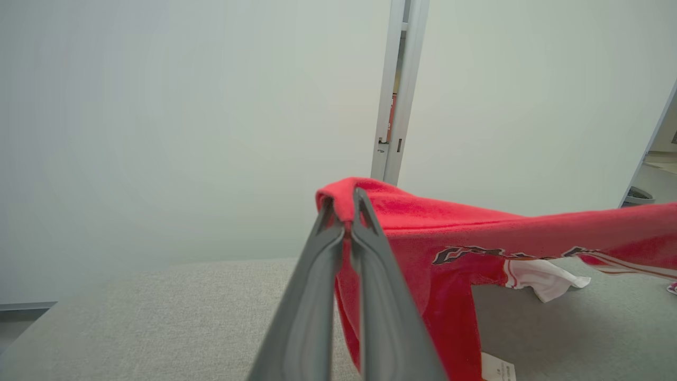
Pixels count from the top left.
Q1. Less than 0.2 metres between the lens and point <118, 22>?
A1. No

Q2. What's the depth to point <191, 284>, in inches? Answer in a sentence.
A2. Point <191, 284> has a depth from the camera of 13.4 inches.

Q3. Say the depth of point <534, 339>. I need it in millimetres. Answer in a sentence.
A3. The distance between the lens and point <534, 339> is 288 millimetres.

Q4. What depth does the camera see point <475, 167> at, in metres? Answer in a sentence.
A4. Looking through the camera, point <475, 167> is about 0.716 metres away.

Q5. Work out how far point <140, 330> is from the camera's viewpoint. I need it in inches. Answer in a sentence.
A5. From where the picture was taken, point <140, 330> is about 10.5 inches away.

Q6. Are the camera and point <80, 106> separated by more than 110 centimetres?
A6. No

